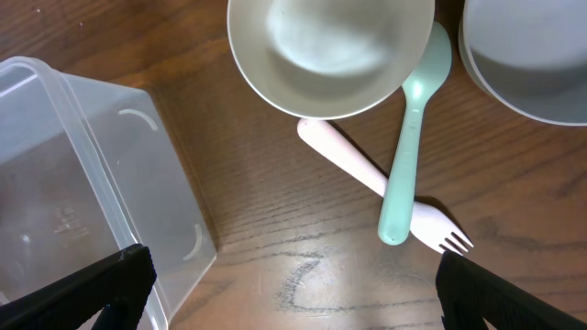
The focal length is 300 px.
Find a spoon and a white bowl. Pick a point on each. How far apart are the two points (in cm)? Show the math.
Spoon: pixel (426, 78), depth ≈ 20.1 cm
White bowl: pixel (326, 53), depth ≈ 21.9 cm
Gap across the image ≈ 7.0 cm
Depth gap = 21.9 − 20.1 = 1.8 cm
Distance = √(gap across the image² + depth gap²) = √(7.0² + 1.8²) = 7.2 cm
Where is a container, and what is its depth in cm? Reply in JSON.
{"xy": [111, 170], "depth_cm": 16.1}
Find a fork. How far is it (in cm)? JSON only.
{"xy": [435, 229], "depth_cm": 21.7}
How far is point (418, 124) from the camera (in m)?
0.210
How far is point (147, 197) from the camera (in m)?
0.191
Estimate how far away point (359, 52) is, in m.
0.214
